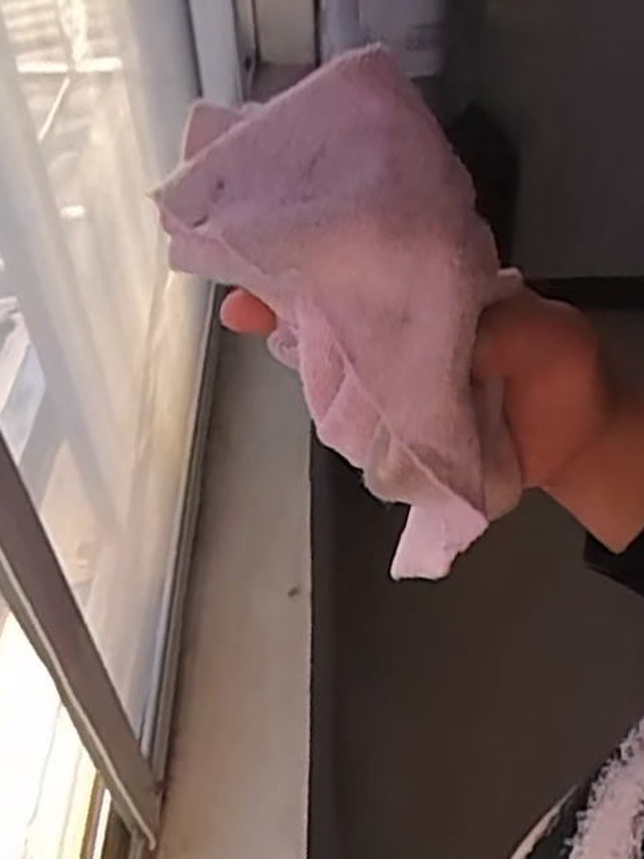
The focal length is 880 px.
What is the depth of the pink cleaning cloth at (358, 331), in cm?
27.2
